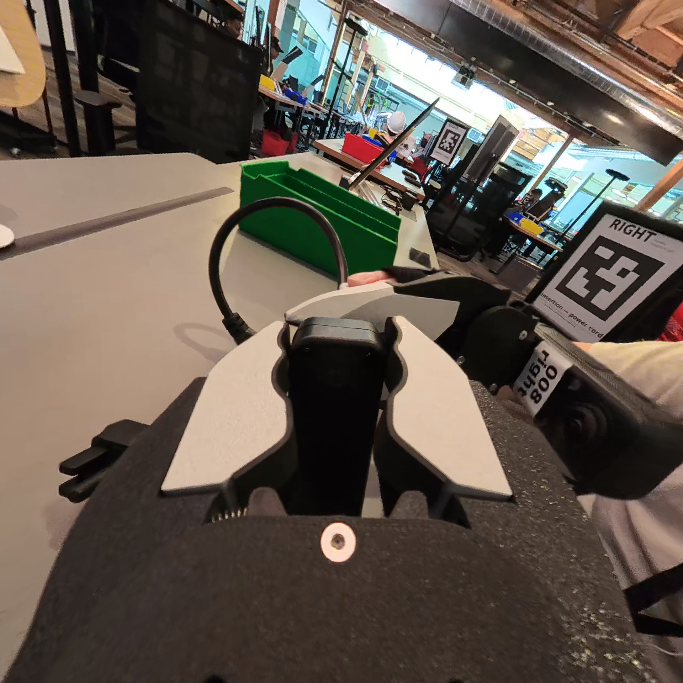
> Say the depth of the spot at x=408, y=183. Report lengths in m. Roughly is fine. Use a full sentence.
The spot at x=408, y=183 has a depth from the camera of 1.98 metres.
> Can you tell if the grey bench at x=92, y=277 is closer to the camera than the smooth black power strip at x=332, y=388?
No
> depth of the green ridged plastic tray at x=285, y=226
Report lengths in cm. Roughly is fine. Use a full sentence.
The depth of the green ridged plastic tray at x=285, y=226 is 49 centimetres.
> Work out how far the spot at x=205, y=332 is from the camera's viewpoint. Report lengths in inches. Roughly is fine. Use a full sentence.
The spot at x=205, y=332 appears at a camera distance of 12 inches.
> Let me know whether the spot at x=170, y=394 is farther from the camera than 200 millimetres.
Yes
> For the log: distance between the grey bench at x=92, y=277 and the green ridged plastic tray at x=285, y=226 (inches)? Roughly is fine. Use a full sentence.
The straight-line distance between the grey bench at x=92, y=277 and the green ridged plastic tray at x=285, y=226 is 11 inches.
